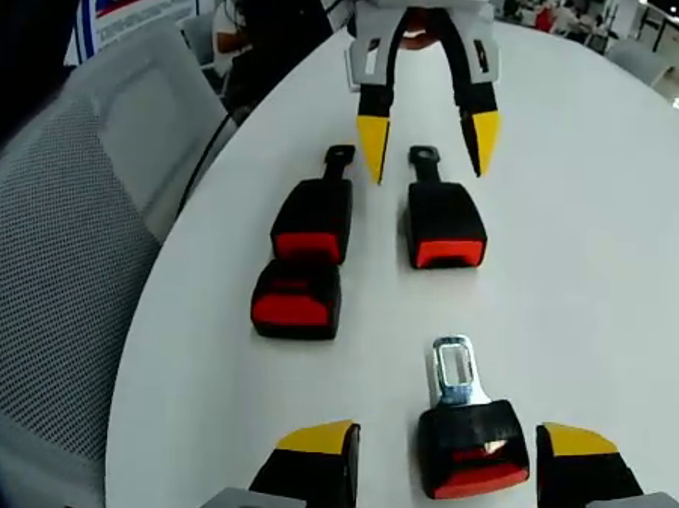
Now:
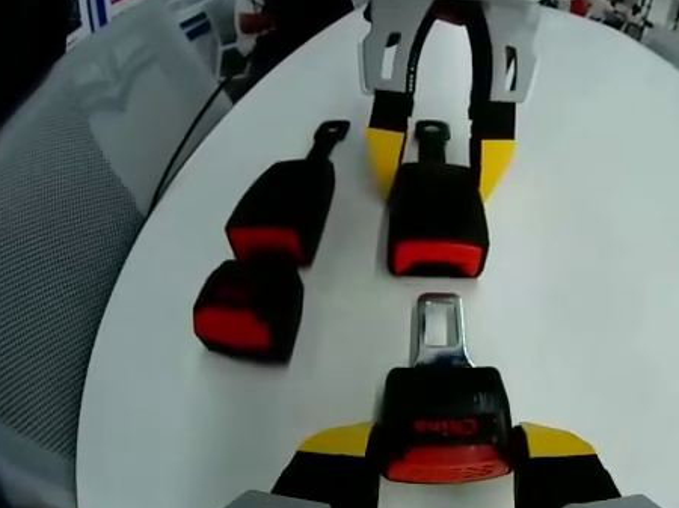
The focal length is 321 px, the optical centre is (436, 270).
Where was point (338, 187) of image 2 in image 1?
[355, 201]
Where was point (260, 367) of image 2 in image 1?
[310, 348]
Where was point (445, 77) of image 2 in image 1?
[430, 102]
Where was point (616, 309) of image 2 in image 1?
[587, 289]
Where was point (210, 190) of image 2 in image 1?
[233, 204]
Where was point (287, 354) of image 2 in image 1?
[332, 337]
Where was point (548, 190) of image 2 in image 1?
[525, 199]
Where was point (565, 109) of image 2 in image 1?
[535, 128]
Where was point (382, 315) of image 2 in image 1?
[407, 300]
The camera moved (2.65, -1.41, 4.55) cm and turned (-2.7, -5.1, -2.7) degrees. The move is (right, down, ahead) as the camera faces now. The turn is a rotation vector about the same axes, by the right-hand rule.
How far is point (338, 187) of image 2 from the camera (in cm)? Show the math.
In image 1: (355, 201)
Lens distortion: small
Without the rotation = (355, 201) rotated by (2.7, 5.1, 2.7) degrees = (388, 183)
Parallax in x = 388 - 338 = 50 px
Pixels from centre = 388 - 436 = -48 px
Depth = (focal length * move right - pixels from centre * move ahead) / parallax = (321 * 2.65 - (-48) * 4.55) / 50 = (850.65 - (-218.4)) / 50 = 1069.05 / 50 = 21.4 cm
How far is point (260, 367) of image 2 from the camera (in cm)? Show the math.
In image 1: (310, 348)
Lens distortion: too large to triangulate
Estimated depth ≈ 13.8 cm
